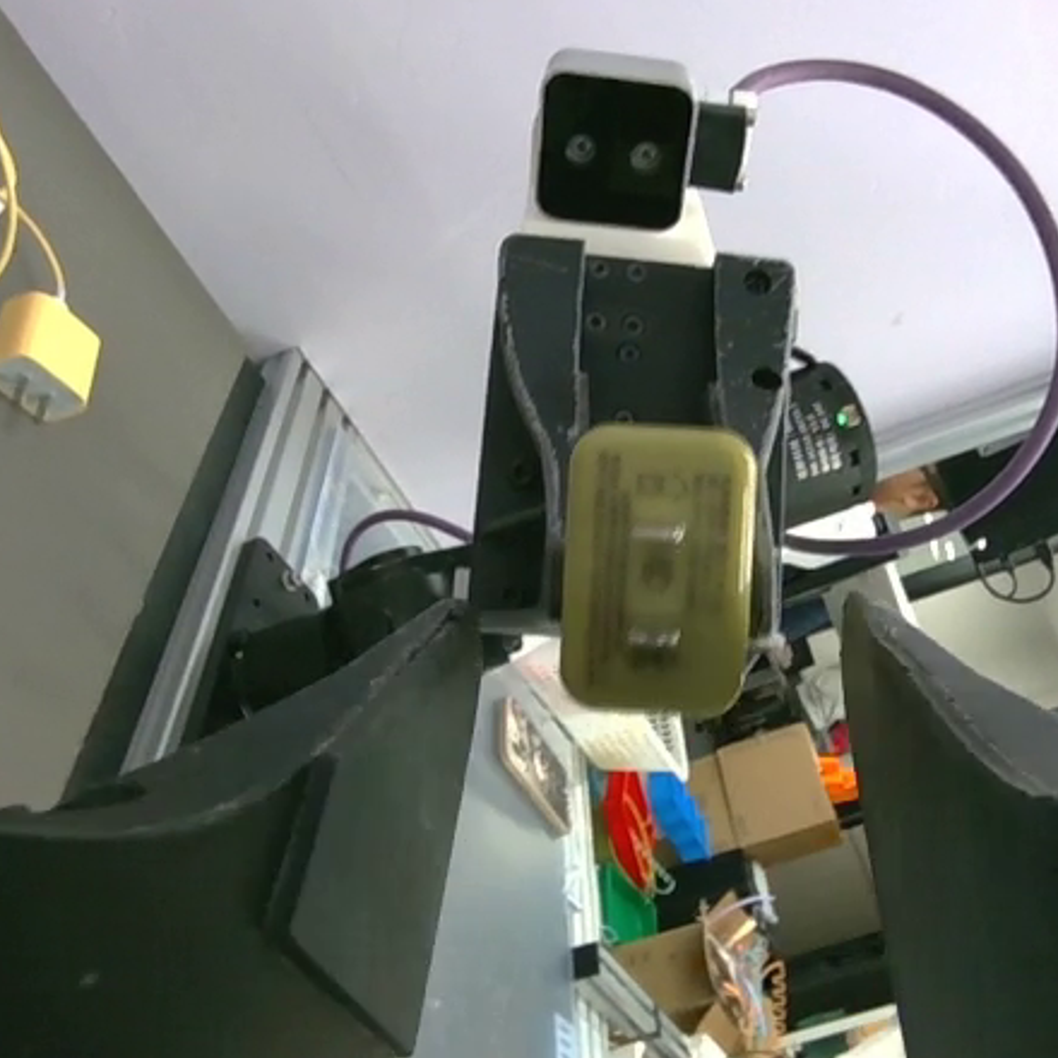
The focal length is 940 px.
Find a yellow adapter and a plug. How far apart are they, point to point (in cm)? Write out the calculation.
Yellow adapter: pixel (662, 498), depth ≈ 13.1 cm
Plug: pixel (42, 354), depth ≈ 42.4 cm
Difference across the image ≈ 28.6 cm
Depth difference = 42.4 - 13.1 = 29.3 cm
Total distance = √(difference across the image² + depth difference²) = √(28.6² + 29.3²) = 40.9 cm
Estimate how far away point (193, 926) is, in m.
0.060
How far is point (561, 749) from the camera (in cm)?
97.7
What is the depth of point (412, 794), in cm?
11.0
